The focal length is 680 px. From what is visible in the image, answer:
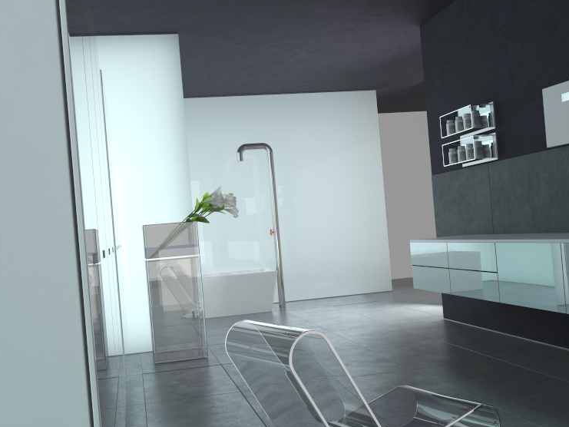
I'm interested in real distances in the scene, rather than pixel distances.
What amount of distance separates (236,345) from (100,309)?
141 centimetres

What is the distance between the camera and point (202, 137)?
12080 mm

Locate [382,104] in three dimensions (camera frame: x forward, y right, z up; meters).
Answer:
(14.62, 2.07, 2.31)

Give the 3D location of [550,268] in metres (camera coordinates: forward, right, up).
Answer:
(5.27, 2.04, -0.42)

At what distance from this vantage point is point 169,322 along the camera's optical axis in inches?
287

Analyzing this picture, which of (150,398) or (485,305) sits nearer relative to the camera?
(150,398)

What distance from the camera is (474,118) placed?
23.8 ft

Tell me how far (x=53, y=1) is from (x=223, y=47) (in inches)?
298

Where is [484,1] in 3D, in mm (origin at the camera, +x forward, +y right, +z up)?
(7336, 2122, 2249)

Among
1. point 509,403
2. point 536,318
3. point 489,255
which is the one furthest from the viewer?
point 536,318

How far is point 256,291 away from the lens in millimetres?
10989

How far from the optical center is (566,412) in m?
4.41

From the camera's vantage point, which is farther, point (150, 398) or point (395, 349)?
point (395, 349)

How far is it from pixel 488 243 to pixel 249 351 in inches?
139

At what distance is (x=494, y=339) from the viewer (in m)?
7.15

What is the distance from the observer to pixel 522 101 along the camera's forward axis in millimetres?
6788

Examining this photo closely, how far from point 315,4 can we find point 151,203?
2952 millimetres

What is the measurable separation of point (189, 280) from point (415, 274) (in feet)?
8.37

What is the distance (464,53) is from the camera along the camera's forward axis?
7.84 m

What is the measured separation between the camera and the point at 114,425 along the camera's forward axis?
2.33 metres

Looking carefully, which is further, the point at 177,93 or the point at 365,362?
the point at 177,93

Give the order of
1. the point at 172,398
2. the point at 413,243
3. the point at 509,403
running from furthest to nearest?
the point at 413,243, the point at 172,398, the point at 509,403

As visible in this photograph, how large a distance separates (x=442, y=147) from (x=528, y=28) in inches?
68.6
